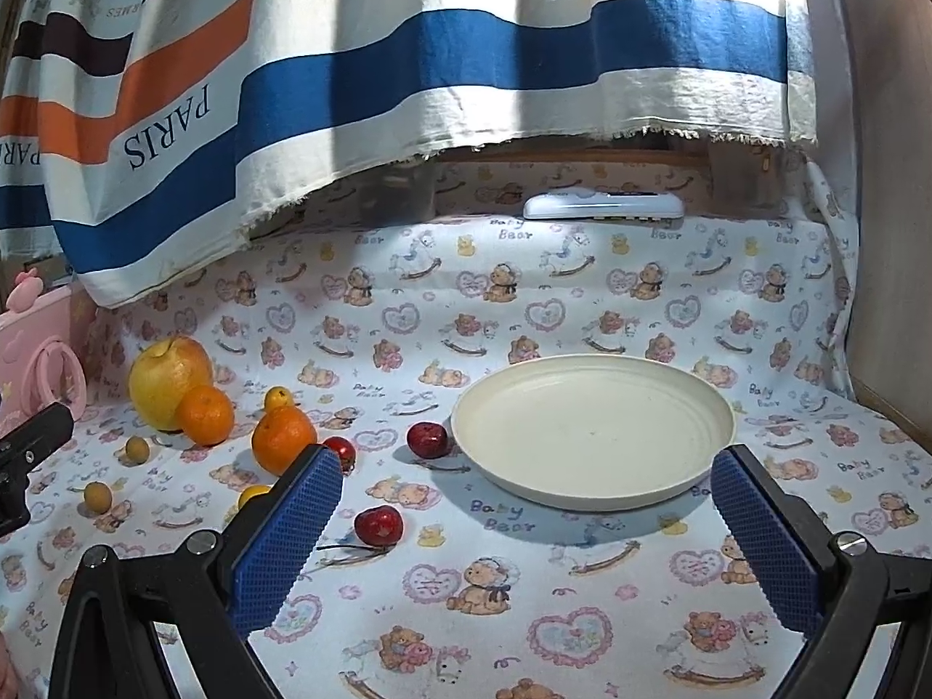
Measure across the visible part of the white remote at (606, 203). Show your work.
Actual size ≈ 13.7 cm
Opposite edges: (525, 203), (682, 203)
Size in the image = 682 - 525 = 157 px
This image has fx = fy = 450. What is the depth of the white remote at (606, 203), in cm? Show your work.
Distance = focal length * actual size / size in the image = 450 * 13.7 / 157 = 39.3 cm
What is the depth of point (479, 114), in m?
0.311
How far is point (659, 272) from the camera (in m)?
0.385
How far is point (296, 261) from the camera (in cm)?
37.9
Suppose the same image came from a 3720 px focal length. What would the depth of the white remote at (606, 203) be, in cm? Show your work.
Distance = focal length * actual size / size in the image = 3720 * 13.7 / 157 = 324.6 cm
